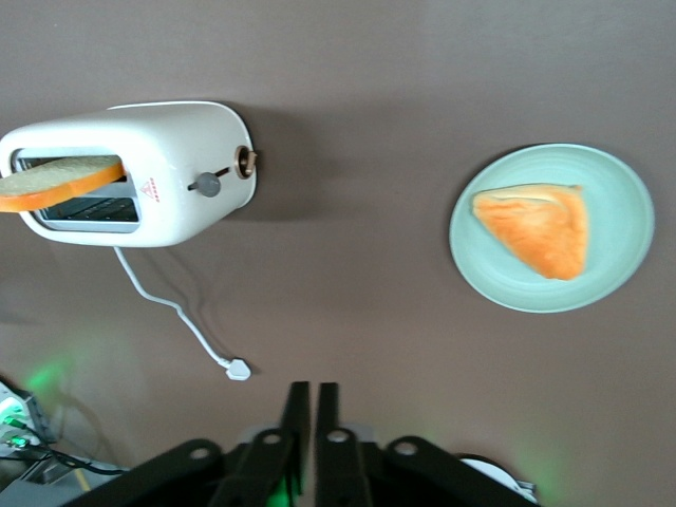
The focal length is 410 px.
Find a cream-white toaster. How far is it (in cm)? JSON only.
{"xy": [131, 170], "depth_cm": 37.2}
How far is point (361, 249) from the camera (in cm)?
52.9
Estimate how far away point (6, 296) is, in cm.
76.9
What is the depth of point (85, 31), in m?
0.49
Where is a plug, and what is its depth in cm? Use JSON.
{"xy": [240, 370], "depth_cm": 67.8}
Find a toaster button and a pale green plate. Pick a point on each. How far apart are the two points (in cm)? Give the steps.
Toaster button: pixel (208, 186), depth ≈ 38.2 cm
Pale green plate: pixel (634, 210), depth ≈ 41.6 cm
Difference in the image plane ≈ 42.8 cm
Depth difference = 41.6 - 38.2 = 3.4 cm
Distance = √(difference in the image plane² + depth difference²) = √(42.8² + 3.4²) = 42.9 cm
